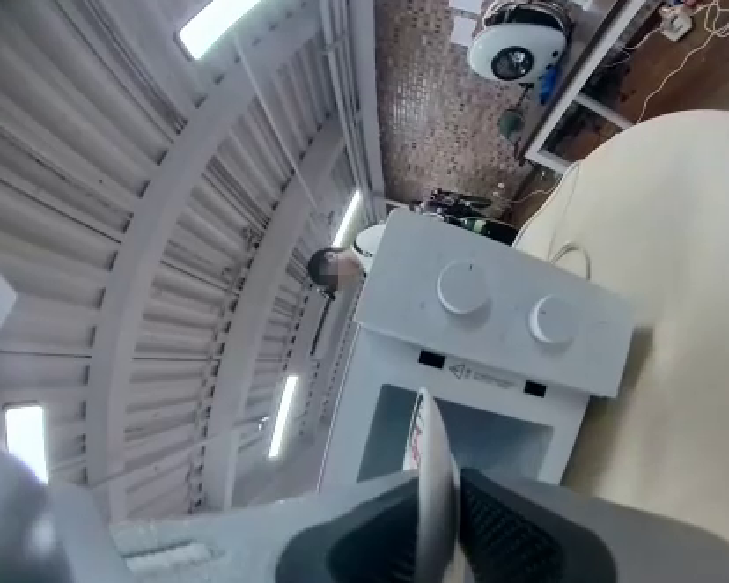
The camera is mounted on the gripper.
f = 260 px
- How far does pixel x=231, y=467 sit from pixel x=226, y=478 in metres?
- 0.13 m
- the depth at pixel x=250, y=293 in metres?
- 2.95 m
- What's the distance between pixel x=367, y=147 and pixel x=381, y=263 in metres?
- 4.36 m
